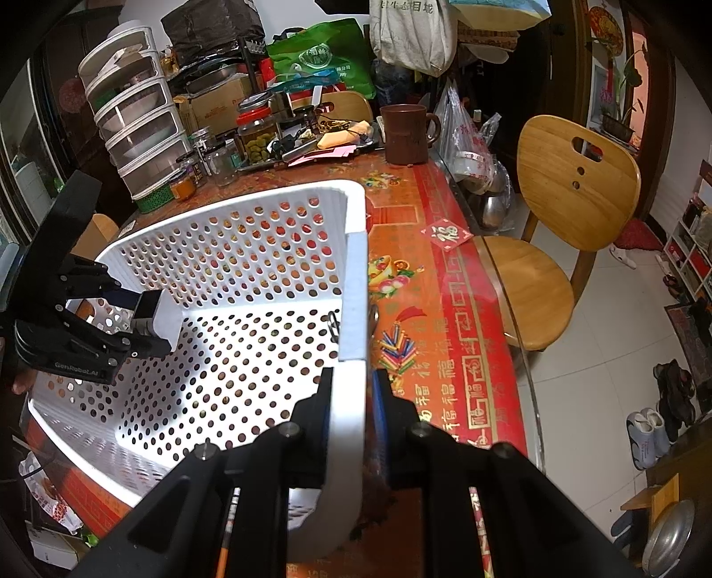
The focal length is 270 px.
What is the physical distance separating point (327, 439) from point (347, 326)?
0.138 feet

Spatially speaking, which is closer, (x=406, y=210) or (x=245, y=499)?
(x=245, y=499)

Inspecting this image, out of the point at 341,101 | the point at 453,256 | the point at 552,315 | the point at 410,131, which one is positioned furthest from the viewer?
the point at 341,101

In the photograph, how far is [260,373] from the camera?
0.22 meters

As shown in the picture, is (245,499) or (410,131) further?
(410,131)

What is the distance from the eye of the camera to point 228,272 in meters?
0.24

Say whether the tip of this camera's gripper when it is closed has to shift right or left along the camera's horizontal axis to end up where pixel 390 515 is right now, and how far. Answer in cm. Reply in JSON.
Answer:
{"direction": "right", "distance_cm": 2.5}

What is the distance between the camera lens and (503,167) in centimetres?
71.4

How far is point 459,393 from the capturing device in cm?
19.8

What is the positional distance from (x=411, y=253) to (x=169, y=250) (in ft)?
0.86

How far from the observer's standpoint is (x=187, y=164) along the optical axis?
1.821 ft

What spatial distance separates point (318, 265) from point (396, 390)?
0.398 feet

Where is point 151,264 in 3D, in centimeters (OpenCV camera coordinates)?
(-21.7, -4.4, 23.5)

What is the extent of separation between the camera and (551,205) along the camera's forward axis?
1.990 feet

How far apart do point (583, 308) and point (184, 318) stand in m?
1.53

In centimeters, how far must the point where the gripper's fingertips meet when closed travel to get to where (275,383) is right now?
11.2

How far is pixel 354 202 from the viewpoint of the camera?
6.22 inches

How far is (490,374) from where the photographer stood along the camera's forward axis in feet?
0.66

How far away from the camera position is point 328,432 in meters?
0.08

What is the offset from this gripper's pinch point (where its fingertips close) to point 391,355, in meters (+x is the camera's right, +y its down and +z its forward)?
(0.032, 0.006, 0.100)

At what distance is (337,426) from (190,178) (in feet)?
2.39

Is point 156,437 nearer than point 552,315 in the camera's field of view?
Yes

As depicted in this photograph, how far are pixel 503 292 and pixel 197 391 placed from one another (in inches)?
12.48

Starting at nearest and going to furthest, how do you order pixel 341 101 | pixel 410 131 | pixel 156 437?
pixel 156 437
pixel 410 131
pixel 341 101

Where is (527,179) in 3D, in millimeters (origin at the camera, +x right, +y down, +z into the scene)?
(521, -376, 632)

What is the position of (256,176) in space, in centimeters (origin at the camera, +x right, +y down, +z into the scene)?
(-22.3, -30.0, 55.9)

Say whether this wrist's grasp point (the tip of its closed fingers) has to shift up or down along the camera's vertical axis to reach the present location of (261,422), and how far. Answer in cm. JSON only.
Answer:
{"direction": "down", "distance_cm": 5.6}
